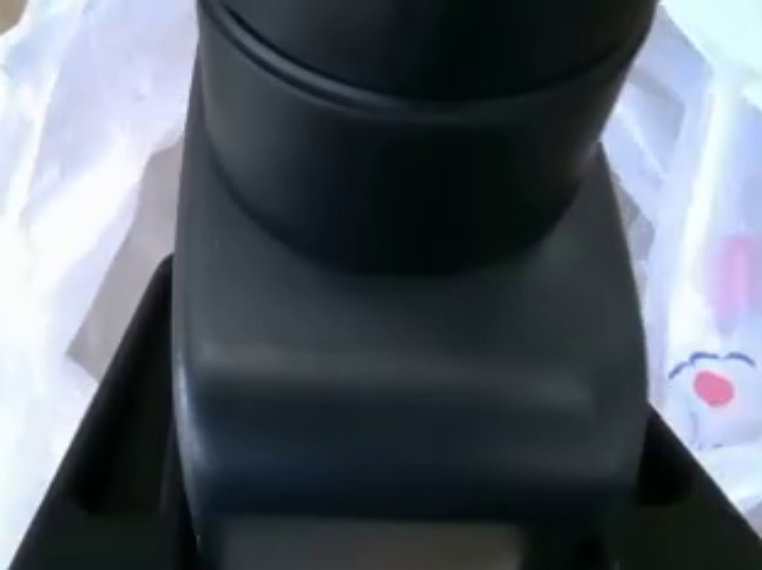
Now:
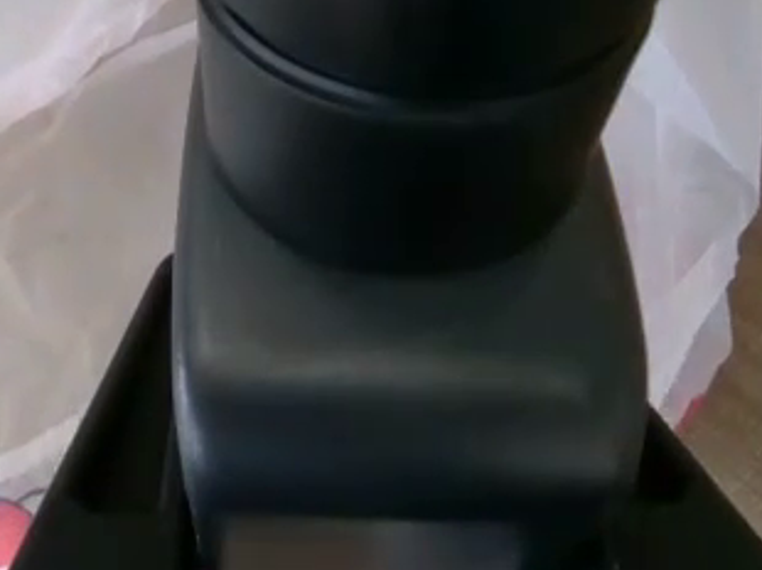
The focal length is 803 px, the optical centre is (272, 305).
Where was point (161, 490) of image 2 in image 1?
on the gripper
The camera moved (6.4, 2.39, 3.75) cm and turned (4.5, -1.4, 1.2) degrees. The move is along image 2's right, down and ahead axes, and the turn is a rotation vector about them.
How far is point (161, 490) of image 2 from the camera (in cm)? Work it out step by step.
In image 1: it moves with the camera, so can't triangulate
Estimated depth ≈ 8.7 cm
